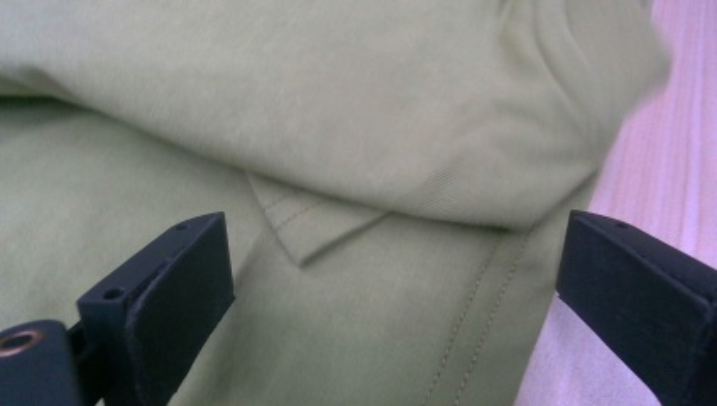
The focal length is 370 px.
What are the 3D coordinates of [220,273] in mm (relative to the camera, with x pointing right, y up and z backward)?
(-30, -15, -80)

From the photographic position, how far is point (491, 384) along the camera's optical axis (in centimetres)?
9.3

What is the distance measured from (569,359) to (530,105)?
2.88 inches

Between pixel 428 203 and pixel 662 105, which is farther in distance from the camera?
pixel 662 105

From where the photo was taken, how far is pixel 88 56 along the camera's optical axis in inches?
4.49

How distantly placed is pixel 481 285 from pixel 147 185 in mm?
98

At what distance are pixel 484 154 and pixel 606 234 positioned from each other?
38 millimetres

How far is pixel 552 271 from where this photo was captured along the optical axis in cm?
9.7

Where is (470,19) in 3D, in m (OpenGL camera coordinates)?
(0.044, 0.072, -0.144)

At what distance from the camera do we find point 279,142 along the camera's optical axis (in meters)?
0.098

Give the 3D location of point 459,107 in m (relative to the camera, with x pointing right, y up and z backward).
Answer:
(0.030, 0.029, -0.112)

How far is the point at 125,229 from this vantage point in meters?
0.103

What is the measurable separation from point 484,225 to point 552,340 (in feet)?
0.117

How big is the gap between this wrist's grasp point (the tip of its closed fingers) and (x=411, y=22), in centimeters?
7.8

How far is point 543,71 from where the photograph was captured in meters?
0.121

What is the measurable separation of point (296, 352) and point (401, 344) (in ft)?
0.090

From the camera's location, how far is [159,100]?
111 mm

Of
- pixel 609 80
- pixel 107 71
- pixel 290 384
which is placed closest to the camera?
pixel 290 384

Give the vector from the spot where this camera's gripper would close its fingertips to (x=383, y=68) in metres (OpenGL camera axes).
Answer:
(-0.002, 0.051, -0.005)

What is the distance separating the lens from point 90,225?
0.111 meters

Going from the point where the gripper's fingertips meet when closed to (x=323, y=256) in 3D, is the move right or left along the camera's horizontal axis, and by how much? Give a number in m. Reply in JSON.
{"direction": "left", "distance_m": 0.019}

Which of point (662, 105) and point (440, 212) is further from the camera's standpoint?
point (662, 105)

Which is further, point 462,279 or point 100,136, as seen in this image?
point 100,136

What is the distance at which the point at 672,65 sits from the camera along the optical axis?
148 mm

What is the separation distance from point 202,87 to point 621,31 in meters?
0.163

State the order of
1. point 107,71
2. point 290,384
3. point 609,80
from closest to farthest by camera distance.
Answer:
point 290,384
point 107,71
point 609,80

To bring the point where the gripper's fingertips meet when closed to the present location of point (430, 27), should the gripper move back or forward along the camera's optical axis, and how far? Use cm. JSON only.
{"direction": "forward", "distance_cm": 2.1}
